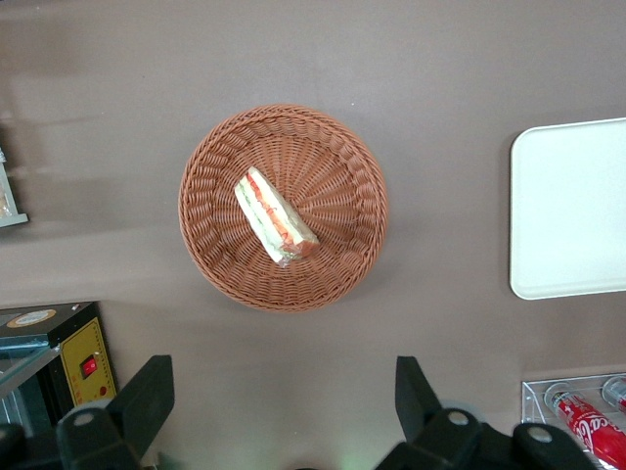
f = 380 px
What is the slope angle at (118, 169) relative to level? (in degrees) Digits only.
0
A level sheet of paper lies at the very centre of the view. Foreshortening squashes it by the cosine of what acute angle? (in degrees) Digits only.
13
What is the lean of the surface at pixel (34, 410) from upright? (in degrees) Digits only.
82
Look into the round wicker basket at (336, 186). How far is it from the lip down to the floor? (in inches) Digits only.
1.8
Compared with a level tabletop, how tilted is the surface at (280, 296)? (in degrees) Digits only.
55
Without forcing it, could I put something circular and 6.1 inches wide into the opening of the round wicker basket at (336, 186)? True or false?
True.
